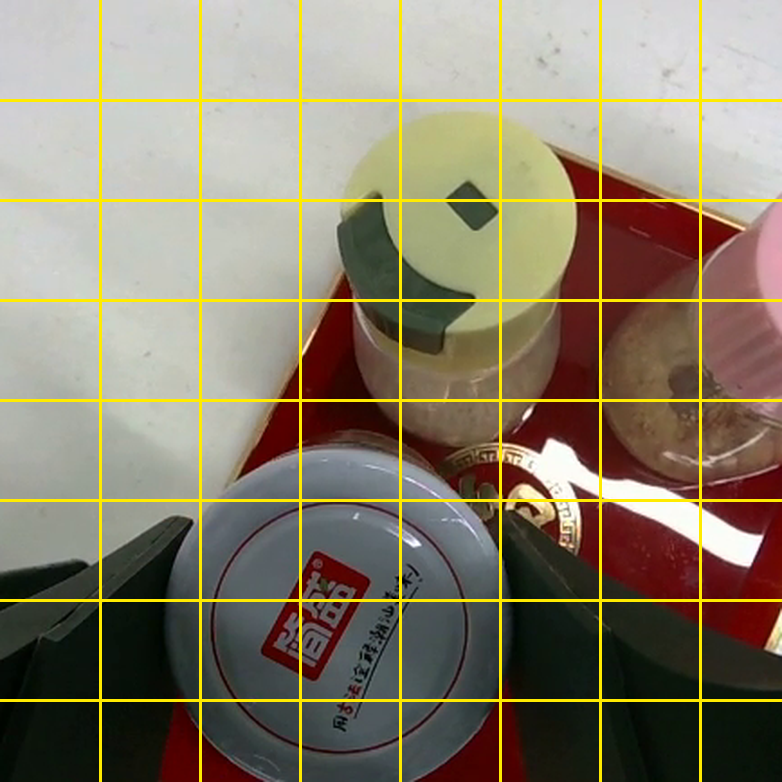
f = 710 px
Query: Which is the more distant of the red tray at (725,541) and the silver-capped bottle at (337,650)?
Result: red tray
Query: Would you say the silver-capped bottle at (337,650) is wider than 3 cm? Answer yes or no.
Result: Yes.
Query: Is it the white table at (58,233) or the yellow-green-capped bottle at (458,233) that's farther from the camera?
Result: white table
